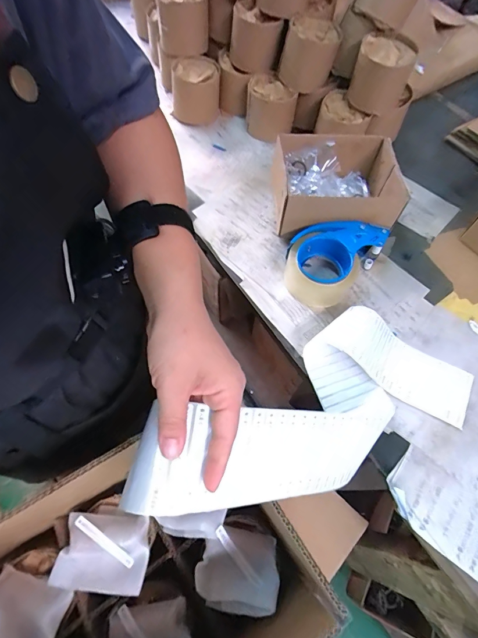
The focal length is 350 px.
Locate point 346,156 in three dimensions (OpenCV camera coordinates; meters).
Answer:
(0.184, -0.279, 0.600)

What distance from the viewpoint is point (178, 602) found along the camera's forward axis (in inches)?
15.04

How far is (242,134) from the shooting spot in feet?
2.304

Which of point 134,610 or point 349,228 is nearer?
point 134,610

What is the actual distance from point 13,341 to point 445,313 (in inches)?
21.74

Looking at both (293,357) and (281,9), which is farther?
(281,9)

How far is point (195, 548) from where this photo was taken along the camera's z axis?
42.2cm

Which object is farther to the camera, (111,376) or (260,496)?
(111,376)

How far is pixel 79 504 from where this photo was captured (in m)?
0.426

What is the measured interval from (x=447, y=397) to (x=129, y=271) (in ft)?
1.402

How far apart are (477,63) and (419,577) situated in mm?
957

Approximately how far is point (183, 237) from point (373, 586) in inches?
35.96

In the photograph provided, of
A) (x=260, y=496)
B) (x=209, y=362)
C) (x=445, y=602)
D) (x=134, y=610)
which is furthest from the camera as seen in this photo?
(x=445, y=602)

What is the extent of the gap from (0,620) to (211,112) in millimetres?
840

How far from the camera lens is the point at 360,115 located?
60.7 cm

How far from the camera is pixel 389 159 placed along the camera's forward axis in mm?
543

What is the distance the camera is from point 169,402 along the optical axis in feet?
0.818

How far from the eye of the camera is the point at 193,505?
0.880ft

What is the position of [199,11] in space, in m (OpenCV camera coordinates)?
(-0.073, -0.561, 0.639)

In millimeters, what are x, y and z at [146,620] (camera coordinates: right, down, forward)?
(-98, 321, 373)

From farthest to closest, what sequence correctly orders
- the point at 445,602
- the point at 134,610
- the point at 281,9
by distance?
the point at 281,9, the point at 445,602, the point at 134,610

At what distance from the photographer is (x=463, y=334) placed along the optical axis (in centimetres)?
51.6

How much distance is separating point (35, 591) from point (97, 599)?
6.6cm
